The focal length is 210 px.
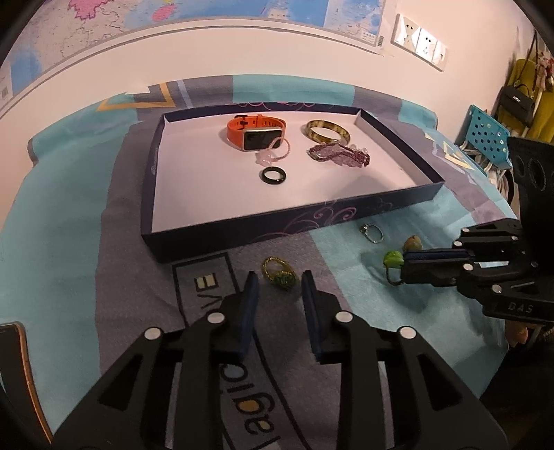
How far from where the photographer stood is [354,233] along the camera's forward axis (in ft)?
0.547

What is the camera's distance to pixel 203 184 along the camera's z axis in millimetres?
176

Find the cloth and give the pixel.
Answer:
[86, 215]

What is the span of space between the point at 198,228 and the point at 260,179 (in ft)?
0.297

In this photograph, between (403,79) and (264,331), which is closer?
(264,331)

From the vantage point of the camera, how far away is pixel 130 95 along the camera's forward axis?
23.4 cm

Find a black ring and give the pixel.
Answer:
(273, 174)

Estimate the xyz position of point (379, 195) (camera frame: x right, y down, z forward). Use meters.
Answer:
(0.079, -0.022, 0.155)

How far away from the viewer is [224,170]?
19.1cm

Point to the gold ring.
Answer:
(278, 273)

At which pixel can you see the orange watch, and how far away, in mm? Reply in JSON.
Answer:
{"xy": [256, 133], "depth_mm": 200}

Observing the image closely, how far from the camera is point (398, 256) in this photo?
0.428 feet

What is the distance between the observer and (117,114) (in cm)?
24.2

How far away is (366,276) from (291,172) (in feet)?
0.386

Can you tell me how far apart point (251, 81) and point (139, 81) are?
195mm

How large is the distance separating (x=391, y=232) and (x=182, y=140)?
24.2 centimetres

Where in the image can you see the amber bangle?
(327, 133)

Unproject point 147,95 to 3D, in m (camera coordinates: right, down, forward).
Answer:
(-0.211, -0.207, 0.248)

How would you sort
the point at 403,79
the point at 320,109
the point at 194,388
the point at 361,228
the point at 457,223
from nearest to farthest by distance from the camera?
the point at 194,388 → the point at 361,228 → the point at 457,223 → the point at 320,109 → the point at 403,79

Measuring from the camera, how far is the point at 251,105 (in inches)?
9.54

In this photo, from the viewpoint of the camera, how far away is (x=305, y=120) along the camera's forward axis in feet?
0.909

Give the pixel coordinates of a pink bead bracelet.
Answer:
(277, 152)

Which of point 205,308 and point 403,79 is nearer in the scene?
point 205,308
